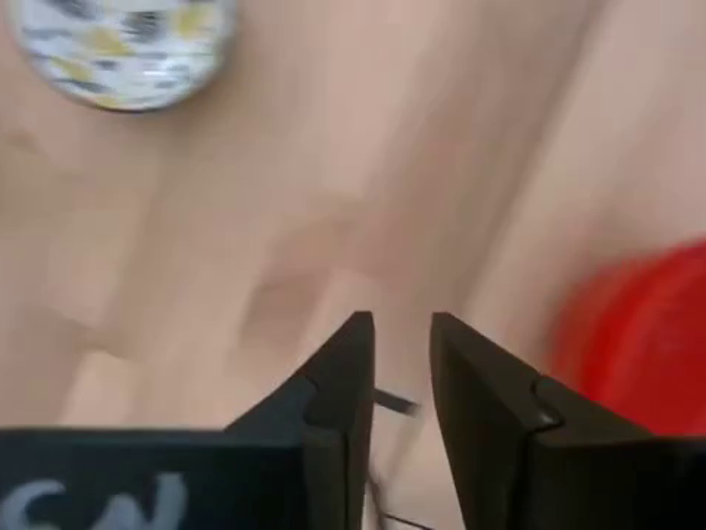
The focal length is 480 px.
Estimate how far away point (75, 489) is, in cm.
3.5
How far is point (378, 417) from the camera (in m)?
0.37
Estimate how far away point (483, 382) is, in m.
0.07
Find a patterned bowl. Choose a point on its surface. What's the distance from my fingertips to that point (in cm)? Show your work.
Where the fingertips would meet: pixel (397, 347), depth ≈ 10.9 cm
Patterned bowl: pixel (127, 52), depth ≈ 30.9 cm
Forward = object depth − fingertip depth = 30.9 − 10.9 = 20.0 cm
Right of the fingertips ≈ -15.6 cm
Down from the fingertips ≈ -15.8 cm
Straight-line distance = √(forward² + right² + down²) = √(20.0² + (-15.6)² + (-15.8)²) = 29.9 cm
